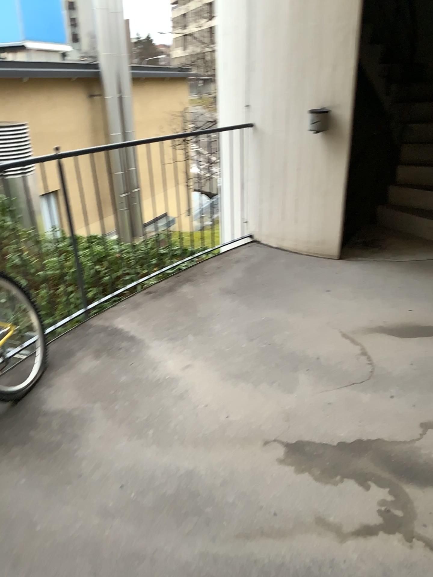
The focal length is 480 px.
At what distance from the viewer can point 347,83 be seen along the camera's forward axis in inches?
135

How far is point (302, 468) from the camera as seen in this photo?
1834 millimetres

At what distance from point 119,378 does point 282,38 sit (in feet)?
9.00

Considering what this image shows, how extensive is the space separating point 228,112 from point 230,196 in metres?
0.73

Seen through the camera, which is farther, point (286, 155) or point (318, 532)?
point (286, 155)

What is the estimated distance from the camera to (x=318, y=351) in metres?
2.64

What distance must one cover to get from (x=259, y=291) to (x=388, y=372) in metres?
1.19

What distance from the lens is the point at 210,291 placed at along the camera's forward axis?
11.2 feet

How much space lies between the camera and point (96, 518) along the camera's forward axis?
64.6 inches

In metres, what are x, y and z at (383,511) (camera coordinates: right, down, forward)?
(0.58, 0.79, 1.65)

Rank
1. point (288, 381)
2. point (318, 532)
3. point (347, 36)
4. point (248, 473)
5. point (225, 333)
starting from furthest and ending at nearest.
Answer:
point (347, 36)
point (225, 333)
point (288, 381)
point (248, 473)
point (318, 532)

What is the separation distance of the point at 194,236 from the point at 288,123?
116 cm

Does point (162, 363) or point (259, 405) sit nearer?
point (259, 405)

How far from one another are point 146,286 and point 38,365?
1155mm

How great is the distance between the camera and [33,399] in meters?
2.28

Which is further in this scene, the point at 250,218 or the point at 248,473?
the point at 250,218

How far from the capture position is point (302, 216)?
3.94 m

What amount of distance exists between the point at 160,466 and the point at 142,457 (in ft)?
0.30

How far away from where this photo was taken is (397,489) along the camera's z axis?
174 cm

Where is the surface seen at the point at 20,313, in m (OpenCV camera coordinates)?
(-1.05, 0.17, 2.59)

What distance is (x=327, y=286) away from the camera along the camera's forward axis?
11.3 ft

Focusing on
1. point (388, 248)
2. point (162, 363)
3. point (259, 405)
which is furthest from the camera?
point (388, 248)

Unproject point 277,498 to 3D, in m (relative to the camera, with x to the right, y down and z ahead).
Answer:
(0.22, 0.77, 1.71)
